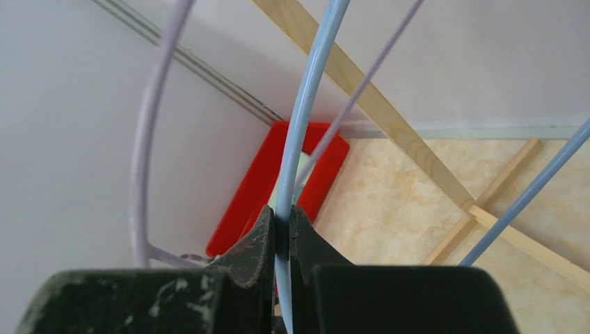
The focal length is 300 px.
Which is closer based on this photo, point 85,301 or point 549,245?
point 85,301

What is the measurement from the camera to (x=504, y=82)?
424mm

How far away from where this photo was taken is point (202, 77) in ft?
2.640

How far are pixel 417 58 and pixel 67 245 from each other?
80.8cm

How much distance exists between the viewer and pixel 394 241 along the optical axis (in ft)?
1.767

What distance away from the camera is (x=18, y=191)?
614mm

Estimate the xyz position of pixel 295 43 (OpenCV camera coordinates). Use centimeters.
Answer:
(0.0, -9.7, 23.2)

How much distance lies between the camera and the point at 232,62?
0.732m

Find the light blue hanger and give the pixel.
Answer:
(311, 91)

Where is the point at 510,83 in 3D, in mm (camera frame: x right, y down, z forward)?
(305, -122, 421)

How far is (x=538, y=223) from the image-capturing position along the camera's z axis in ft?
1.304

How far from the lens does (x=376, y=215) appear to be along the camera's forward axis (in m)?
0.590

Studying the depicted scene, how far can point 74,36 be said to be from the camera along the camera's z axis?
2.112 feet

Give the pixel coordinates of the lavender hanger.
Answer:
(144, 139)

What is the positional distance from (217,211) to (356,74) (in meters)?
0.703

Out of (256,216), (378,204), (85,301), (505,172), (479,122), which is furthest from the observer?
(256,216)

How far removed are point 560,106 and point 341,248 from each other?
42.2 centimetres

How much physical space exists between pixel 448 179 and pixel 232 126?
638 millimetres

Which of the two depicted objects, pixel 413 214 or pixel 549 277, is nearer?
pixel 549 277
